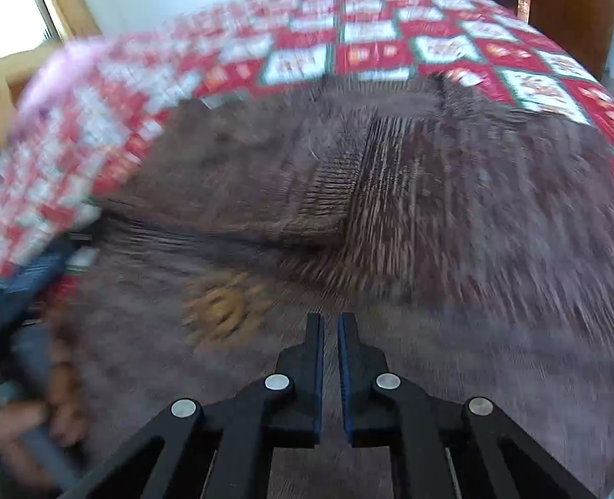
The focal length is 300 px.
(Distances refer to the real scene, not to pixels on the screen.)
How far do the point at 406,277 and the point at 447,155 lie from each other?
9.6 cm

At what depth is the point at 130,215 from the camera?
0.24 m

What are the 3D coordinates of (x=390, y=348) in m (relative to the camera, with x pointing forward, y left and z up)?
(0.135, -0.039, -0.048)

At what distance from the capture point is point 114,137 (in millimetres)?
377

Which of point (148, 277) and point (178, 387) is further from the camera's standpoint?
point (148, 277)

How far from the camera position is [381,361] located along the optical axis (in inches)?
3.44

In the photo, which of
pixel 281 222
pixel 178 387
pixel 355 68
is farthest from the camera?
pixel 355 68

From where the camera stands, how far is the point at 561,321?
4.32 inches

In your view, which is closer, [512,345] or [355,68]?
[512,345]

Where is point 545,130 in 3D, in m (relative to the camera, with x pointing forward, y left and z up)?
(0.166, -0.183, 0.092)

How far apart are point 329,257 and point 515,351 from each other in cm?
11.3

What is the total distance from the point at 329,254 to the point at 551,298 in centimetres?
12.7

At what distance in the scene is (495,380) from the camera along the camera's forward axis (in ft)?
0.37

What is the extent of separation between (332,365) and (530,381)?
3.94 inches

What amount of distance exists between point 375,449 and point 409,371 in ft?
0.13

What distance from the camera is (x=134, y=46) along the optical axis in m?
0.92

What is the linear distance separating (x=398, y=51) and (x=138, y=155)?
0.34 metres

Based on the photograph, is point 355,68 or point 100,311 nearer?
point 100,311

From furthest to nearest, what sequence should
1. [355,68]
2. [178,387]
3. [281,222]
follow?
[355,68], [281,222], [178,387]

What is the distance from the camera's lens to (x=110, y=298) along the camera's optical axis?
0.20m

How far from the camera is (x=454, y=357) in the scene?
12.4 centimetres

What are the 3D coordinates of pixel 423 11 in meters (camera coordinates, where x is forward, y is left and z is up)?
(0.391, -0.204, 0.434)

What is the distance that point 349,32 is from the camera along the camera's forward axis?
37.2 cm
